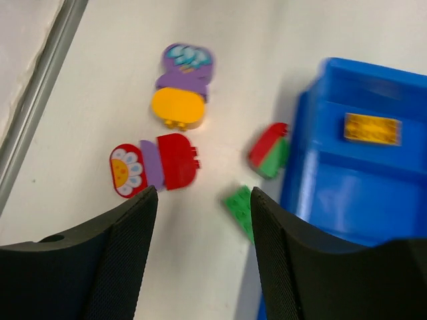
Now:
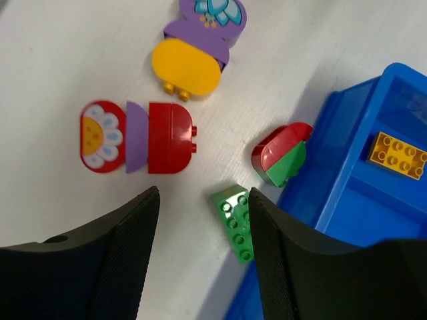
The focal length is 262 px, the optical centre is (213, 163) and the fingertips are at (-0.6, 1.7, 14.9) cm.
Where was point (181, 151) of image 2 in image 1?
[188, 168]
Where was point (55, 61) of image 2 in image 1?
[85, 126]
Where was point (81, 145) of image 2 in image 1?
[114, 180]
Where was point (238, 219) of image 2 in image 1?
[244, 209]
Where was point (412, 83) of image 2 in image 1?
[350, 69]
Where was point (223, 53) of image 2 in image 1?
[201, 88]
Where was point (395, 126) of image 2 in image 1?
[360, 105]
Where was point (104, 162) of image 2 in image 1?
[132, 189]
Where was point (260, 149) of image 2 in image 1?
[251, 152]
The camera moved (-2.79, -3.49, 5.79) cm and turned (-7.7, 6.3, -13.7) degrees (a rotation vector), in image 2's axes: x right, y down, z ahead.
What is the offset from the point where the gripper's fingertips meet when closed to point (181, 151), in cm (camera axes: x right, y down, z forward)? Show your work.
In image 1: (188, 168)
Lens distortion: small
Without the rotation = (188, 168) rotated by (7.7, -6.3, 13.7) degrees = (162, 123)
Shift in y = 123 - 151 = -28 px
Pixels from centre = 123 - 163 = -40 px
Depth = (focal length × move down - pixels from centre × move ahead) / shift = (262 × (-3.49) - (-40) × 5.79) / (-28) = (-914.38 - (-231.6)) / (-28) = -682.78 / (-28) = 24.4 cm
Right of the camera = (x - centre x) × depth / focal length = (181 - 213) × 24.4 / 262 = -3.0 cm
Down from the camera = (y - centre y) × depth / focal length = (151 - 163) × 24.4 / 262 = -1.1 cm
Offset = (right, down, depth) - fingertips = (-3.0, -1.1, 24.4) - (-0.6, 1.7, 14.9) = (-2.4, -2.8, 9.5) cm
Between the fingers? no
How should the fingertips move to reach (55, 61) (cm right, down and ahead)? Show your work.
In image 1: (85, 126)
Lens distortion: small
Without the rotation = (85, 126) rotated by (7.7, -6.3, 13.7) degrees = (60, 50)
Shift in y = 50 - 61 = -11 px
Pixels from centre = 50 - 163 = -113 px
Depth = (focal length × move down - pixels from centre × move ahead) / shift = (262 × (-3.49) - (-113) × 5.79) / (-11) = (-914.38 - (-654.27)) / (-11) = -260.11 / (-11) = 23.6 cm
Right of the camera ≈ -14.4 cm
Down from the camera ≈ -9.4 cm
Offset = (right, down, depth) - fingertips = (-14.4, -9.4, 23.6) - (-0.6, 1.7, 14.9) = (-13.8, -11.1, 8.7) cm
Between the fingers? no
